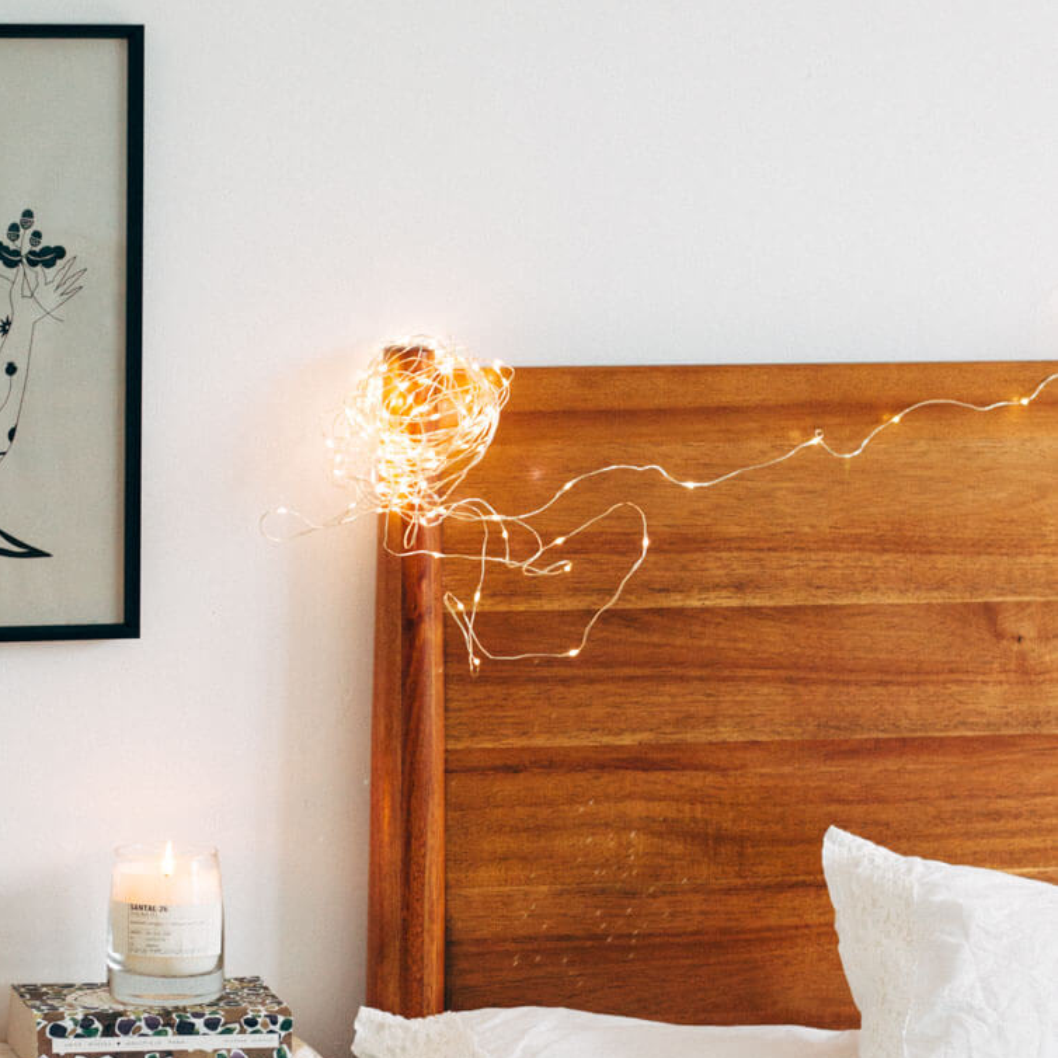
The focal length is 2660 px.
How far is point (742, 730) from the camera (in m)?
2.05
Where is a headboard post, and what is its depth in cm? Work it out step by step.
Pixel: (409, 776)
Edges: (409, 522), (409, 1015)
Span in pixels = 1015 - 522 = 493 px
Actual span ~ 36.8 cm
Distance from the camera = focal length * actual span / span in pixels = 2660 * 36.8 / 493 = 198.6 cm
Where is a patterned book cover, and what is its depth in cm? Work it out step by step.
Pixel: (149, 1032)
Edges: (10, 1025), (289, 1032)
Span in pixels = sqrt((289 - 10)**2 + (1032 - 1025)**2) = 279 px
Actual span ~ 19.7 cm
Distance from the camera = focal length * actual span / span in pixels = 2660 * 19.7 / 279 = 187.8 cm
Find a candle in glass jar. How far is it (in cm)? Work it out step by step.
Pixel: (167, 921)
Edges: (163, 846), (170, 998)
Span in pixels = sqrt((170 - 163)**2 + (998 - 846)**2) = 152 px
Actual span ~ 10.8 cm
Distance from the camera = focal length * actual span / span in pixels = 2660 * 10.8 / 152 = 189.0 cm
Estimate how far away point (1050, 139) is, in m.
2.11
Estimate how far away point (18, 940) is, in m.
2.03
